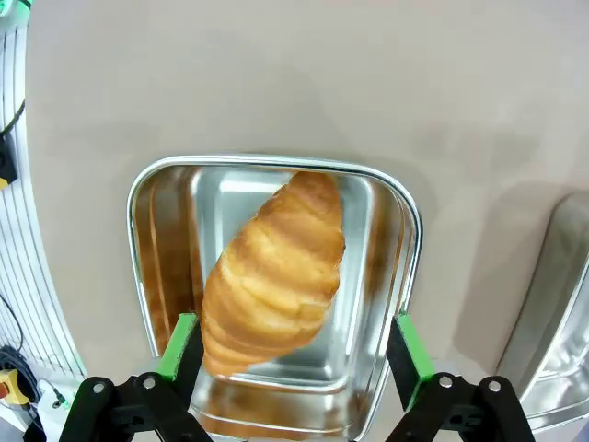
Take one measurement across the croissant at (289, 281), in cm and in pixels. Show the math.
Actual size ≈ 6.0 cm
Endpoints: (221, 255), (332, 298)
Size in pixels = sqrt((332 - 221)^2 + (298 - 255)^2) = 119 px
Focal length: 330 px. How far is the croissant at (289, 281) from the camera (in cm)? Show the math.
Distance from the camera = focal length * actual size / size in pixels = 330 * 6.0 / 119 = 16.6 cm
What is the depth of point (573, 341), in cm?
20.3
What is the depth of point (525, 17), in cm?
13.1
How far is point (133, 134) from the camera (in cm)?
18.1
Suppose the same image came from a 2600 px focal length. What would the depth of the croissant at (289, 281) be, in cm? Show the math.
Distance from the camera = focal length * actual size / size in pixels = 2600 * 6.0 / 119 = 131.1 cm
